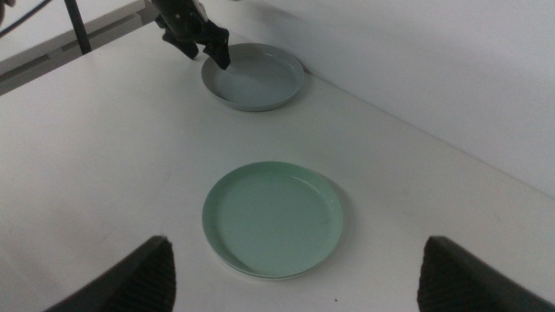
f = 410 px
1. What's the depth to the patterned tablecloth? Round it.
Patterned tablecloth not visible
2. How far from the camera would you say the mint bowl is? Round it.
0.55 meters
